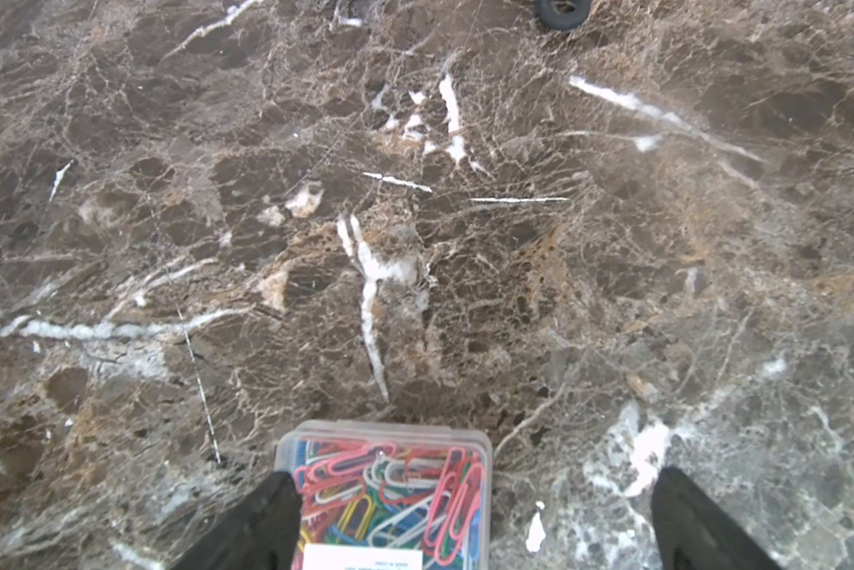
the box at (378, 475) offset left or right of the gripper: 1.3 inches to the left
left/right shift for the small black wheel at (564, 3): 1.5 inches to the right
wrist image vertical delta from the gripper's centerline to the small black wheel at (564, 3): 3.7 inches up
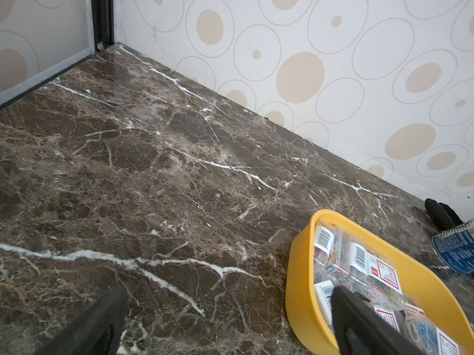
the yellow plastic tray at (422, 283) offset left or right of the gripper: 11.5 inches to the right
